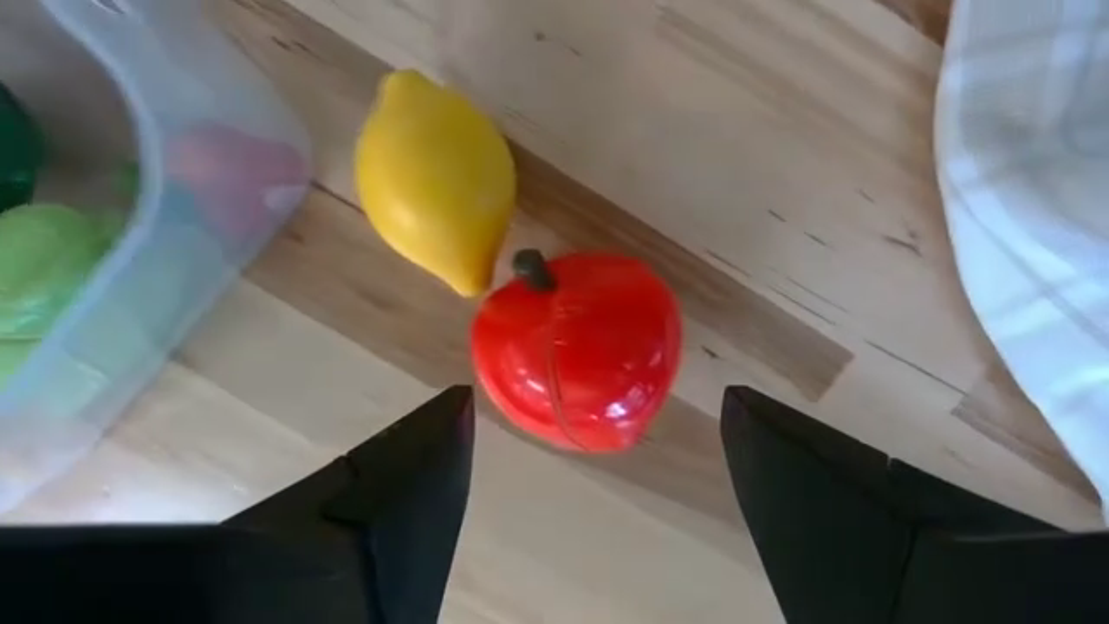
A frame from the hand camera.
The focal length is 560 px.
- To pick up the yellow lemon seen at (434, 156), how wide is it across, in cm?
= 4.3
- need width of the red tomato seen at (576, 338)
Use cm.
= 5.6
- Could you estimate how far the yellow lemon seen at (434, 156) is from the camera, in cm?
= 14.4
